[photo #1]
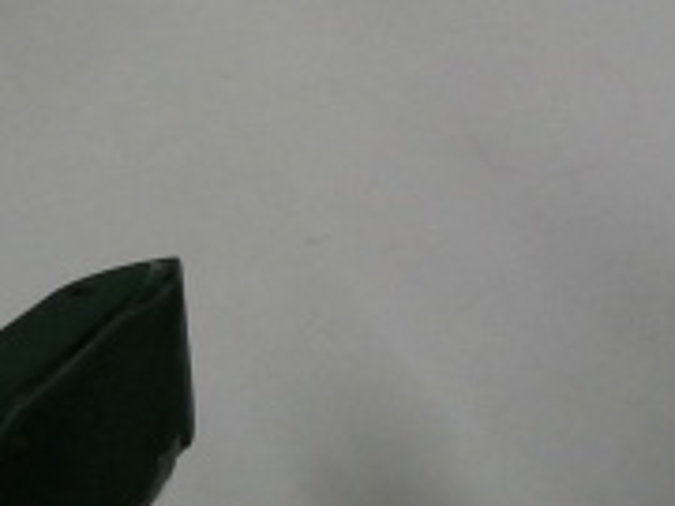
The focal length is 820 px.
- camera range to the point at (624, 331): 13.8 cm
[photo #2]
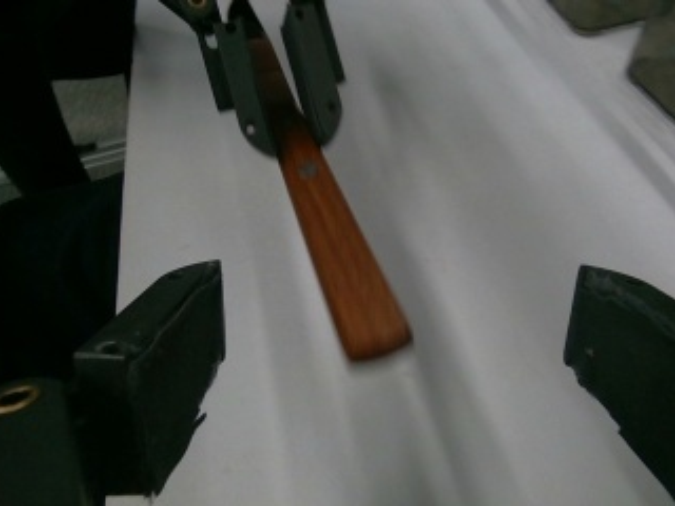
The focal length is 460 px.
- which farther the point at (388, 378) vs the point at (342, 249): the point at (388, 378)
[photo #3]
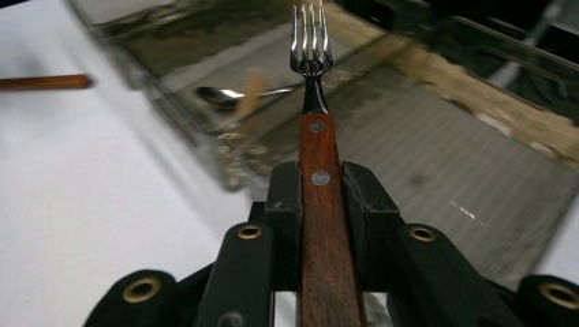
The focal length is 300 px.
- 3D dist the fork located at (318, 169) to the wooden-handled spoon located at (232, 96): 22.2 cm
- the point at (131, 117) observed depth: 30.5 cm
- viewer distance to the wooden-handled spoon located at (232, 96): 30.0 cm
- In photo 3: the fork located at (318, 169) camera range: 10.1 cm
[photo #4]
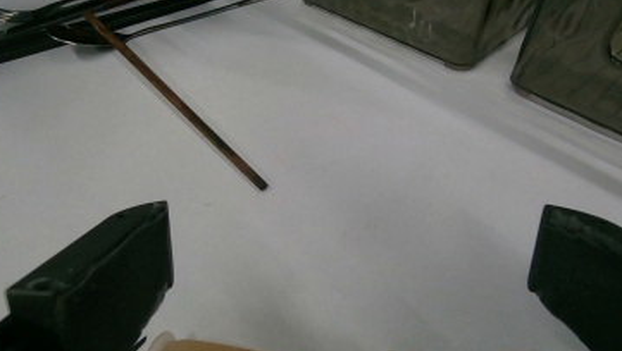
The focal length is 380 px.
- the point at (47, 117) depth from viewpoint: 23.3 cm
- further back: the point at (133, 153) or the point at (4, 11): the point at (4, 11)
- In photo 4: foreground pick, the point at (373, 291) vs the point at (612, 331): the point at (612, 331)
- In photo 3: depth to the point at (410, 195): 25.2 cm
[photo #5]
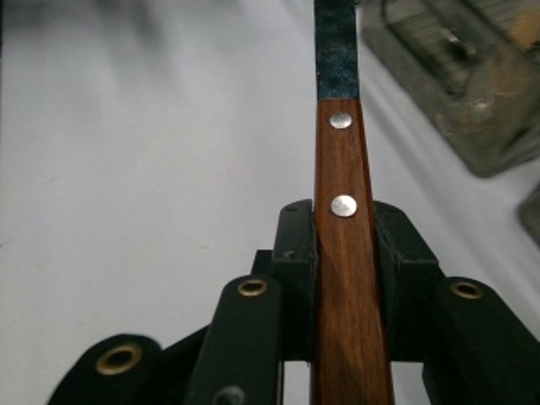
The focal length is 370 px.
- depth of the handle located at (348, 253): 8.0 cm
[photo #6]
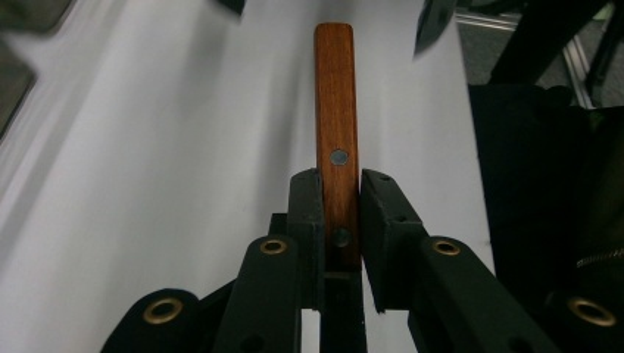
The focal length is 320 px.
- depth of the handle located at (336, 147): 9.5 cm
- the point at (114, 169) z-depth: 16.8 cm
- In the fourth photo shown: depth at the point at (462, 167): 16.5 cm
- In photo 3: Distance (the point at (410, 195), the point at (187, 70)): 27.3 cm
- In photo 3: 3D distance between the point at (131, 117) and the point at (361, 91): 23.0 cm
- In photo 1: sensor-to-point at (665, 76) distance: 17.2 cm
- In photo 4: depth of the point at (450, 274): 13.4 cm
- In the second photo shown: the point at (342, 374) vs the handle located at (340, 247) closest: the handle located at (340, 247)
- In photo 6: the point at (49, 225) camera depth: 15.4 cm
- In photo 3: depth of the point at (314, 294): 6.7 cm
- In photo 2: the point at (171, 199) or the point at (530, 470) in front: the point at (530, 470)
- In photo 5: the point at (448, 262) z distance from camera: 17.2 cm
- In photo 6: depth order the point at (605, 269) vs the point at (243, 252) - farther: the point at (605, 269)
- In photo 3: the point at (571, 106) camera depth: 26.0 cm
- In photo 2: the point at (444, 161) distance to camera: 21.3 cm
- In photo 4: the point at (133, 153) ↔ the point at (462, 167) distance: 16.6 cm
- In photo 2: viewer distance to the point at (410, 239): 19.1 cm
